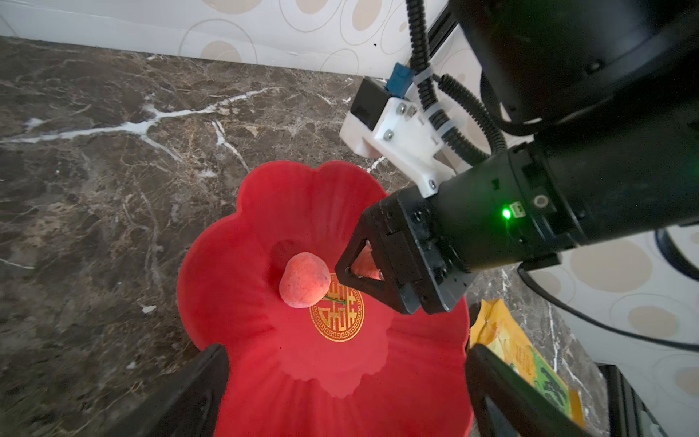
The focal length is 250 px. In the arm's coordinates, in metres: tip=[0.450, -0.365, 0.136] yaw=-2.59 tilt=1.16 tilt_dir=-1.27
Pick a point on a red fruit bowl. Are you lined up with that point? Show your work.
Red fruit bowl: at (340, 367)
Spot straight below the gripper: (271, 379)
Error right in the picture: about 0.062 m
Error up in the picture: about 0.011 m
Picture right, in the arm's axes = (cos(yaw), sin(yaw)) = (cos(-2.59), sin(-2.59)) = (-0.852, -0.524)
Picture up, in the arm's axes = (-sin(yaw), cos(yaw)) = (0.524, -0.852)
Move = error right * picture right + error up * picture up = 0.062 * (-0.852, -0.524) + 0.011 * (0.524, -0.852) = (-0.047, -0.042) m
New position = tip + move = (0.450, -0.365) + (-0.047, -0.042) = (0.403, -0.407) m
Length of the move = sqrt((-0.047)^2 + (-0.042)^2) = 0.063 m
Lined up (within 0.02 m)? 0.063 >= 0.02, so no
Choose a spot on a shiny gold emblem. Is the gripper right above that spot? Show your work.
Shiny gold emblem: at (338, 311)
Spot straight below the gripper: (271, 379)
Error right in the picture: about 0.057 m
Error up in the picture: about 0.054 m
Picture right, in the arm's axes = (cos(yaw), sin(yaw)) = (cos(-2.59), sin(-2.59)) = (-0.852, -0.524)
Picture up, in the arm's axes = (-sin(yaw), cos(yaw)) = (0.524, -0.852)
Move = error right * picture right + error up * picture up = 0.057 * (-0.852, -0.524) + 0.054 * (0.524, -0.852) = (-0.020, -0.076) m
New position = tip + move = (0.450, -0.365) + (-0.020, -0.076) = (0.430, -0.441) m
Length of the move = sqrt((-0.020)^2 + (-0.076)^2) = 0.079 m
Lined up (within 0.02 m)? 0.079 >= 0.02, so no
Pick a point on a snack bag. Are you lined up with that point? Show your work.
Snack bag: at (496, 331)
Spot straight below the gripper: (271, 379)
Error right in the picture: about 0.272 m
Error up in the picture: about 0.057 m
Picture right, in the arm's axes = (cos(yaw), sin(yaw)) = (cos(-2.59), sin(-2.59)) = (-0.852, -0.524)
Picture up, in the arm's axes = (-sin(yaw), cos(yaw)) = (0.524, -0.852)
Move = error right * picture right + error up * picture up = 0.272 * (-0.852, -0.524) + 0.057 * (0.524, -0.852) = (-0.202, -0.191) m
New position = tip + move = (0.450, -0.365) + (-0.202, -0.191) = (0.248, -0.556) m
Length of the move = sqrt((-0.202)^2 + (-0.191)^2) = 0.278 m
Lined up (within 0.02 m)? 0.278 >= 0.02, so no
